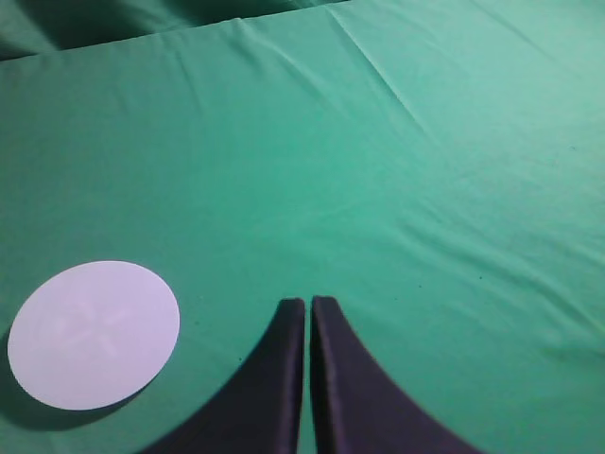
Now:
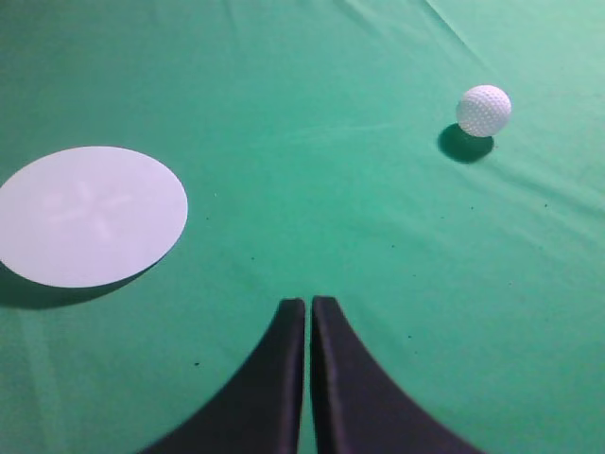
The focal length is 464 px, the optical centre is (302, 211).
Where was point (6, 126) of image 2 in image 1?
[3, 245]
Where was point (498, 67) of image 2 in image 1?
[438, 134]
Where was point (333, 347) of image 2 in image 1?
on the gripper
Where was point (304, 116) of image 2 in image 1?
[272, 205]
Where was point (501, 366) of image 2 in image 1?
hidden
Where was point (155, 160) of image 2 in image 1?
[145, 269]
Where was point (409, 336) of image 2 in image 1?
hidden
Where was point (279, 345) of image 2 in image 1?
on the gripper
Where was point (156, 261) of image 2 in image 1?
[158, 373]
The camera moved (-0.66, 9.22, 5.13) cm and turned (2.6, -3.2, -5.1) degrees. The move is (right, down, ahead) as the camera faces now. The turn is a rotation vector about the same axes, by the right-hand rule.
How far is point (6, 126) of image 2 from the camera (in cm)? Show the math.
Same point in image 1: (3, 245)
Lens distortion: small
Corrected for the turn = (3, 245) rotated by (-2.6, 3.2, 5.1) degrees = (35, 240)
Parallax in y = 240 - 126 = 114 px
Pixels from centre = 240 - 211 = 29 px
Depth = (focal length * move down - pixels from centre * move ahead) / parallax = (464 * 9.22 - 29 * 5.13) / 114 = (4278.08 - 148.77) / 114 = 4129.31 / 114 = 36.2 cm
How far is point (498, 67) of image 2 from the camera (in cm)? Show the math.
Same point in image 1: (438, 134)
Lens distortion: small
Corrected for the turn = (438, 134) rotated by (-2.6, 3.2, 5.1) degrees = (471, 168)
Parallax in y = 168 - 67 = 101 px
Pixels from centre = 168 - 211 = -43 px
Depth = (focal length * move down - pixels from centre * move ahead) / parallax = (464 * 9.22 - (-43) * 5.13) / 101 = (4278.08 - (-220.59)) / 101 = 4498.67 / 101 = 44.5 cm
